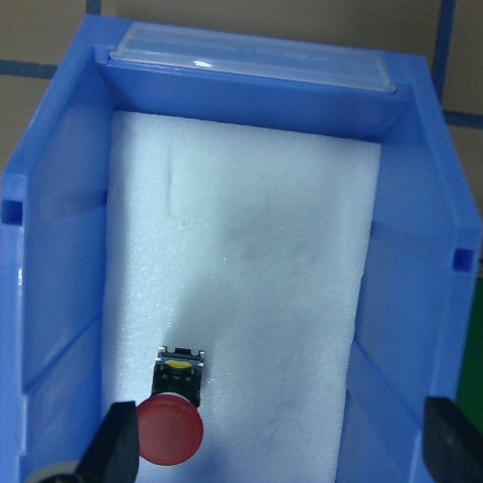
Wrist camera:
Prompt: The gripper tips — how far from the red button located at (169, 431)? No need to be exact.
Response: 0.10 meters.

